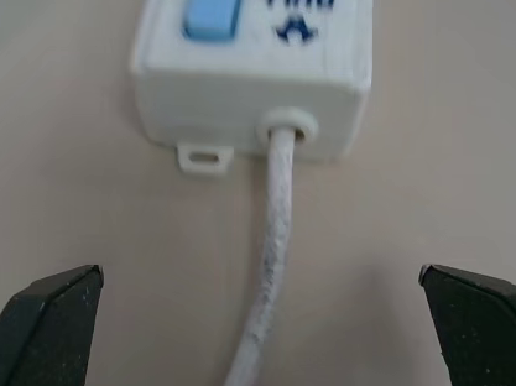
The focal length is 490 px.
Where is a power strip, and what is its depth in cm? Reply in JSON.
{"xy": [254, 46], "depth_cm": 12.1}
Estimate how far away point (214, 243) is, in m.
0.138
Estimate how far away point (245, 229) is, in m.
0.139
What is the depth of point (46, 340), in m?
0.071
